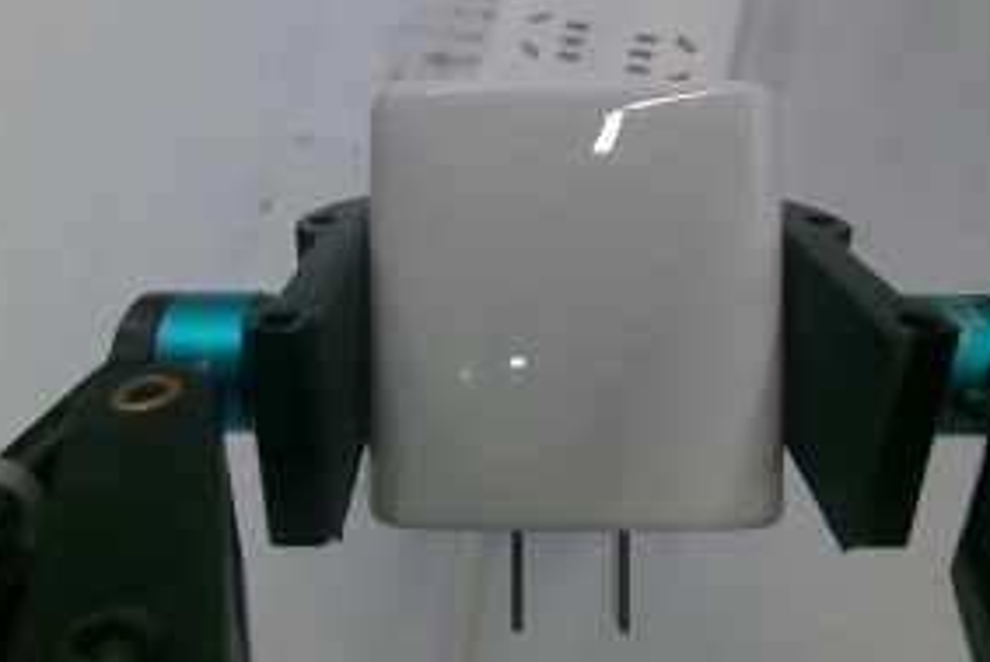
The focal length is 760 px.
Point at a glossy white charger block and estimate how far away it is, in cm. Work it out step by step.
Pixel: (575, 201)
Edges: (575, 89), (575, 527)
Apparent size = 527 − 89 = 438 px
Real size ≈ 5.2 cm
Depth = focal length × real size ÷ apparent size = 760 × 5.2 ÷ 438 = 9.0 cm
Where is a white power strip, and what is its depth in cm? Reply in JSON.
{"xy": [624, 8], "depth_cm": 27.7}
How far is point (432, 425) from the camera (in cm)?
9.1
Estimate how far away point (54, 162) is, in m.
0.322
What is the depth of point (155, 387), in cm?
7.2
